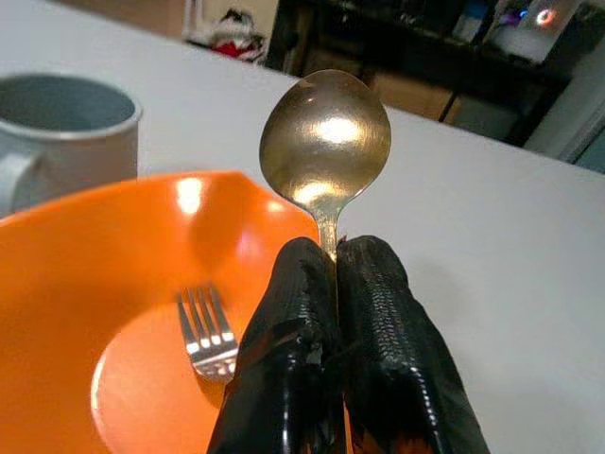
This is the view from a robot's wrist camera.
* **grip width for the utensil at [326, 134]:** 3.9 centimeters
